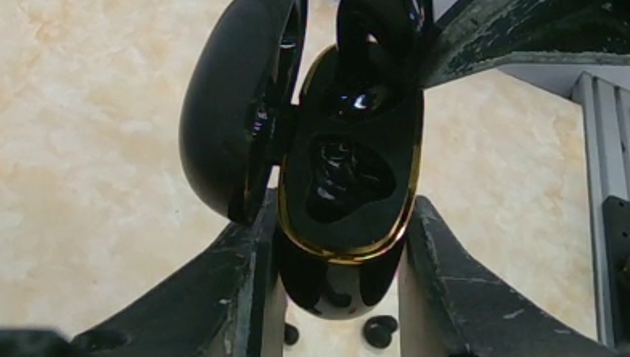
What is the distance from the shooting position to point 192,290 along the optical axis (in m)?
0.09

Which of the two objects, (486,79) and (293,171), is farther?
(486,79)

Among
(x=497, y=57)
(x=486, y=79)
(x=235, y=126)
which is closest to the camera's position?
(x=235, y=126)

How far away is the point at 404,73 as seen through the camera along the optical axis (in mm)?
123

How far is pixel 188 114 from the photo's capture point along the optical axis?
0.347 ft

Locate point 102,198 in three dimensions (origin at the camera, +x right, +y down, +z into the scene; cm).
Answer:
(-15.4, 1.4, 51.3)

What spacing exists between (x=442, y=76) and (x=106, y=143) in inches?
18.17

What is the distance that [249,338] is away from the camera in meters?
0.09

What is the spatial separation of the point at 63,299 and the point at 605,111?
0.62 meters

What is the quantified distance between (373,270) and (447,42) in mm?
41

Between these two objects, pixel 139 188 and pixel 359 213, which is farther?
pixel 139 188

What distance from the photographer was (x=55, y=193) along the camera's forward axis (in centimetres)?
50.5

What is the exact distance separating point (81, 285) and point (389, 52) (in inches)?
15.39

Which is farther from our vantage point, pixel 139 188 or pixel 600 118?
pixel 600 118

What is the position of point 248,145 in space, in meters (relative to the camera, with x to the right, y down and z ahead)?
(-0.010, -0.005, 0.104)

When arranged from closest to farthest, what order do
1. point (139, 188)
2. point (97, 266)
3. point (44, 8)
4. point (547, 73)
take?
point (97, 266) < point (139, 188) < point (44, 8) < point (547, 73)

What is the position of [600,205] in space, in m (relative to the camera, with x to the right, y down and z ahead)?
(0.280, 0.026, 0.674)

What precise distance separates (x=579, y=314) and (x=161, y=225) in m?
0.34

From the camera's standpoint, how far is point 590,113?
779 mm

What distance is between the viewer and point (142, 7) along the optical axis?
66.9cm

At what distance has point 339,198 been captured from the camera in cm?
11.3

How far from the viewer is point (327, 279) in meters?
0.11
